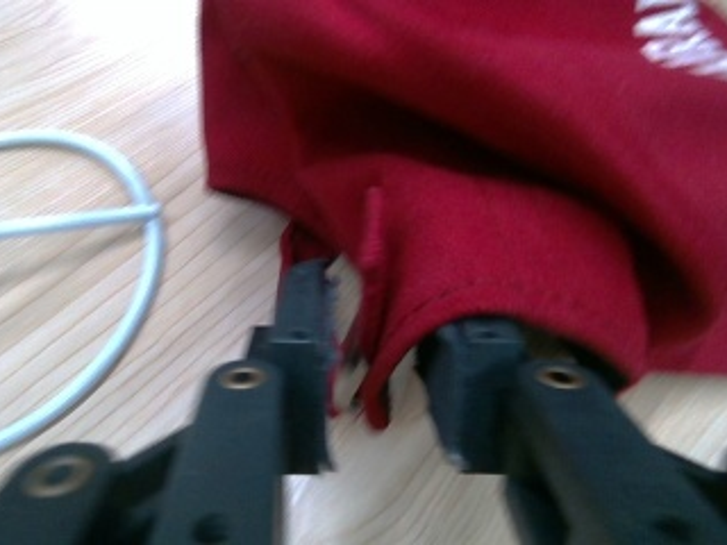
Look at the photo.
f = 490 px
Q: What's the camera's distance to the spot at (x=21, y=353) in cm? Round it. Leave out the unit.
A: 16
Q: Based on this photo, what's the distance between the spot at (x=121, y=437) and the spot at (x=530, y=403) in cm? Round it. Leave out the unit.
A: 13
Q: How far off is the spot at (x=21, y=353) from the spot at (x=487, y=94) in cm? Round it. Leave out the unit.
A: 16
Q: Camera-wise, the spot at (x=530, y=403) or the spot at (x=21, y=82), which is closer?
A: spot at (x=530, y=403)
